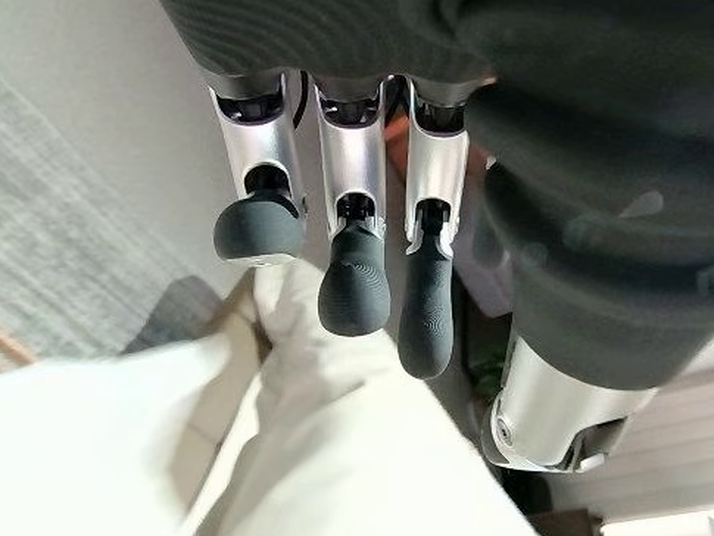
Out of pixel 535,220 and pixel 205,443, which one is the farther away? pixel 205,443
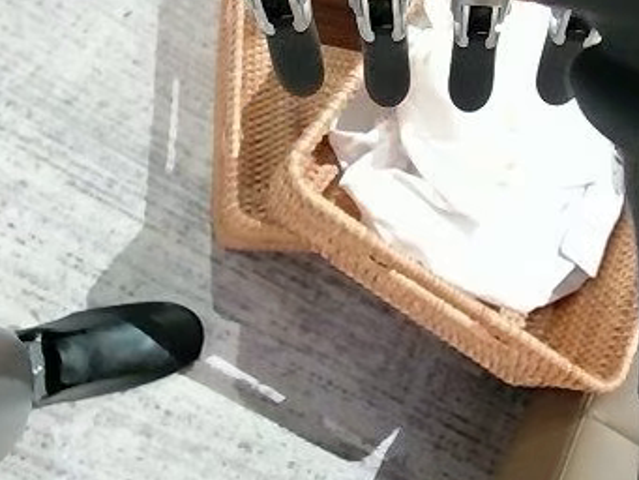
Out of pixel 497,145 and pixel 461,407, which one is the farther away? pixel 461,407
